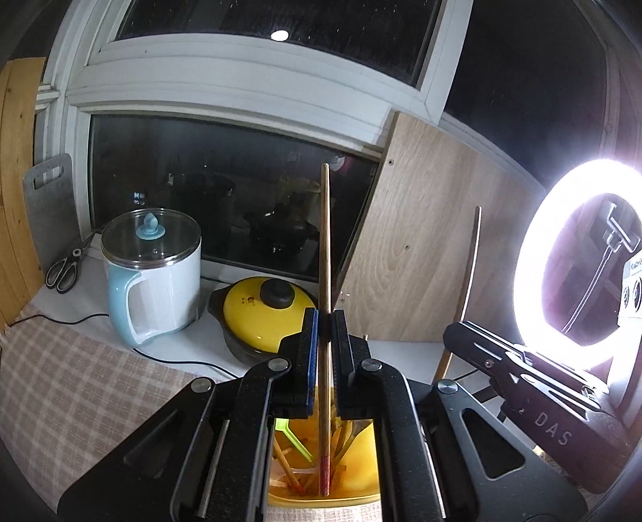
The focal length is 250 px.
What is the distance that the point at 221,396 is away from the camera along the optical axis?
0.211ft

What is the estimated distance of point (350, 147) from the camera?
37.2 centimetres

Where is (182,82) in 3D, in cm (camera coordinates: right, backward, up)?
(-21.2, -26.2, 26.0)

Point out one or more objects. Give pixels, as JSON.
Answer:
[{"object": "yellow holder", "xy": [321, 496]}]

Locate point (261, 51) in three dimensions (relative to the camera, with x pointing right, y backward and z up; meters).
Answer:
(-0.089, -0.261, 0.293)

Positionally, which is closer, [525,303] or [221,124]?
[525,303]

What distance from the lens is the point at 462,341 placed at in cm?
12.3

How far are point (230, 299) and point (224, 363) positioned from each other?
10.2 centimetres

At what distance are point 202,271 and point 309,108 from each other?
0.372m

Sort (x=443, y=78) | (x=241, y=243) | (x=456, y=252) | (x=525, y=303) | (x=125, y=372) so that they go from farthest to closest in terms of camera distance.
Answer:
(x=241, y=243)
(x=456, y=252)
(x=443, y=78)
(x=125, y=372)
(x=525, y=303)

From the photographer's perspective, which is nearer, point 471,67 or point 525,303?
point 525,303

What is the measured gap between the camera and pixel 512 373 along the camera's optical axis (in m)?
0.075

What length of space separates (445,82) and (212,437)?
0.492m

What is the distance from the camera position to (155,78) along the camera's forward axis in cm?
24.7

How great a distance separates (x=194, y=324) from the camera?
37.0 cm

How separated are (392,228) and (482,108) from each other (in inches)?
13.28

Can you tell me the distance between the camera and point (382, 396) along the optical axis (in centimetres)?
6.4

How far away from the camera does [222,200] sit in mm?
436
